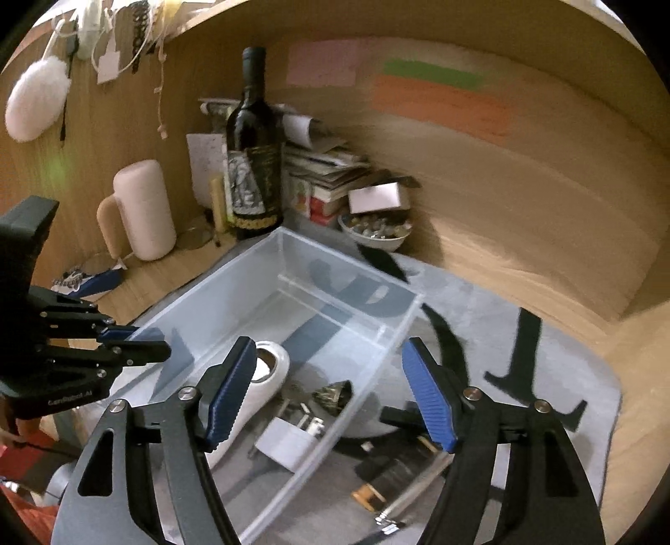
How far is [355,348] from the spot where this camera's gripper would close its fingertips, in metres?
0.132

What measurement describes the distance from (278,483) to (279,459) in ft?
0.132

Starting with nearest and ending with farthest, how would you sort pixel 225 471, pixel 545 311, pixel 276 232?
1. pixel 225 471
2. pixel 276 232
3. pixel 545 311

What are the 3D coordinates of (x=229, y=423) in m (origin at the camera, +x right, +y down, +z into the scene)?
(-0.033, 0.048, 0.072)

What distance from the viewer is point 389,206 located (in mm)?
332

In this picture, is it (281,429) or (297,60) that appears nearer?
(281,429)

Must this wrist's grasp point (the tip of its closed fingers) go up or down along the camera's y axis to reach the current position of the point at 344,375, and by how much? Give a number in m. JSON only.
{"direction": "down", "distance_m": 0.054}

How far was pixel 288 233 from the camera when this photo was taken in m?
0.263

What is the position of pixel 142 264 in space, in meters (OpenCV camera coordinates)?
(-0.306, -0.023, 0.344)

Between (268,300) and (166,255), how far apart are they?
221 millimetres

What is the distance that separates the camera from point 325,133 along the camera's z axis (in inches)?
15.21

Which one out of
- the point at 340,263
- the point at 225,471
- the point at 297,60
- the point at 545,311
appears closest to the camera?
the point at 225,471

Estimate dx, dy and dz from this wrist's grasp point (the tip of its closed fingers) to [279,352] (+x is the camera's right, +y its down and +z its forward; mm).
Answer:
(-41, 24, 74)

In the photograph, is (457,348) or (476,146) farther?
(476,146)

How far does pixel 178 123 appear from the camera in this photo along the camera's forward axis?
32.4 cm

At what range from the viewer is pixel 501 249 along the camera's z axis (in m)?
0.328

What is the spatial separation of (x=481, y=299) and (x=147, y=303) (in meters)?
0.456

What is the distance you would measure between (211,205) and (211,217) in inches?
1.16

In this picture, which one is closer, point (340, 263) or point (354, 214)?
point (340, 263)

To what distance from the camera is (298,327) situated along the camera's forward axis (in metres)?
0.269

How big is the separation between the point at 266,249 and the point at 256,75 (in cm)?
21.3

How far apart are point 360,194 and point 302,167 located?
89 mm

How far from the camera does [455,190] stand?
33.2 centimetres

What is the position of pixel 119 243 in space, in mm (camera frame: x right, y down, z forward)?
(-328, -54, 306)

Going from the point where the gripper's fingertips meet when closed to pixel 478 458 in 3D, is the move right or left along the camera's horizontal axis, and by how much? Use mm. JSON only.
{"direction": "right", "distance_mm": 37}

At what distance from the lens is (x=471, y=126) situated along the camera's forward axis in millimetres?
267

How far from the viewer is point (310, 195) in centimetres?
35.5
